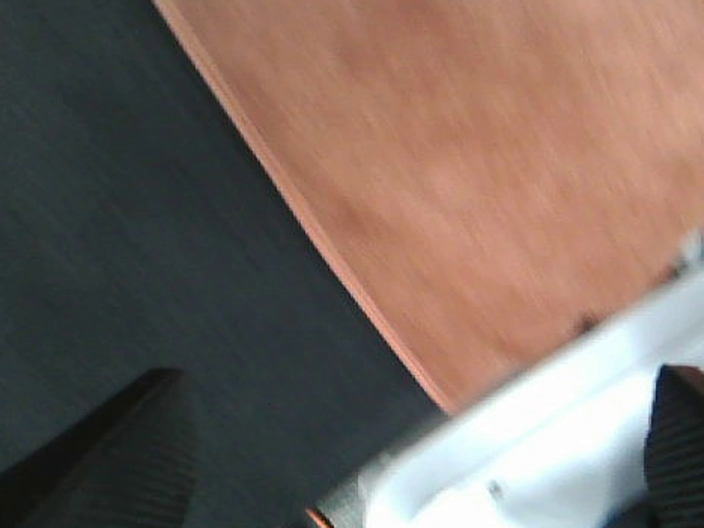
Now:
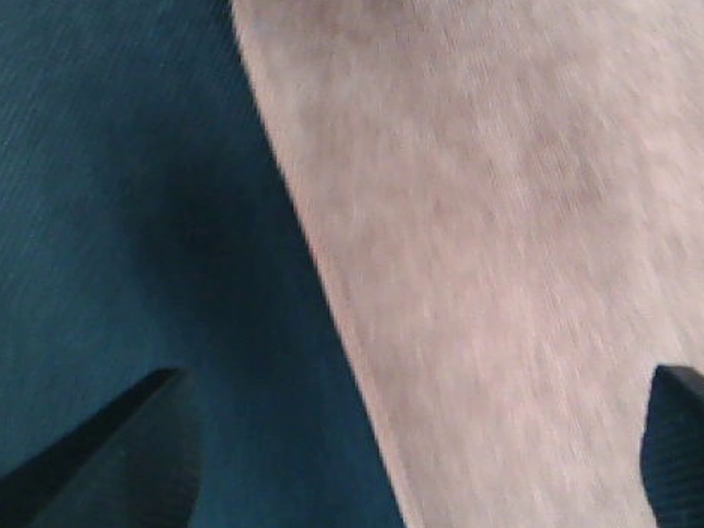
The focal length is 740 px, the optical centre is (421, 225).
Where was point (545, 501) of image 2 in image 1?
out of view
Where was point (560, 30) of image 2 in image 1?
out of view
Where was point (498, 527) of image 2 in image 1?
out of view
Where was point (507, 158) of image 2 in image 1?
out of view
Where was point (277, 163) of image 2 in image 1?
out of view
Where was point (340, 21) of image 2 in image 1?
out of view
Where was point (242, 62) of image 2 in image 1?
out of view
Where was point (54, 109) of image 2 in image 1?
out of view
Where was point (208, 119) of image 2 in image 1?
out of view
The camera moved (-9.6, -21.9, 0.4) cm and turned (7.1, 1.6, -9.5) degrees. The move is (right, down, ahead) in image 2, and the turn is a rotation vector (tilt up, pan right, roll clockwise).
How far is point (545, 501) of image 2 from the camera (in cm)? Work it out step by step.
Same point in image 1: out of view, so can't triangulate
Estimated depth ≈ 20.1 cm
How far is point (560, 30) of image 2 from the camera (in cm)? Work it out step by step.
Same point in image 1: out of view, so can't triangulate
Estimated depth ≈ 18.4 cm
